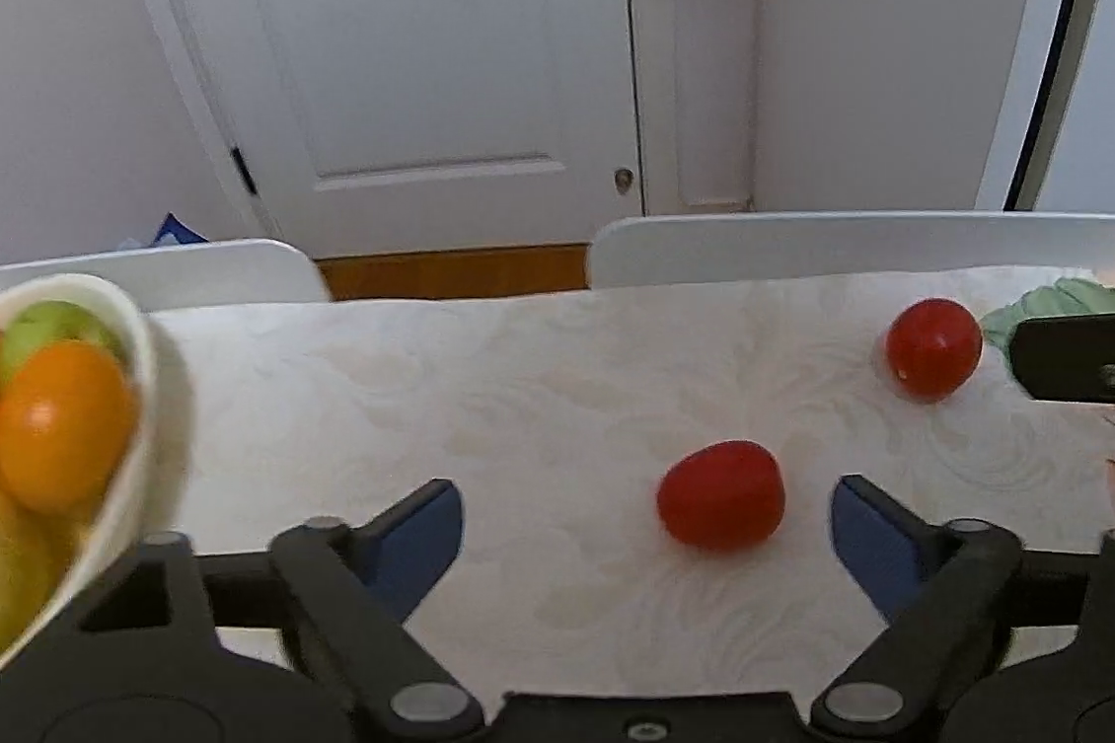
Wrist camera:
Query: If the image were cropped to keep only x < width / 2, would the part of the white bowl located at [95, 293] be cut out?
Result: No
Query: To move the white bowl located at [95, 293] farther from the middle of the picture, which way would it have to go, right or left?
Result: Left
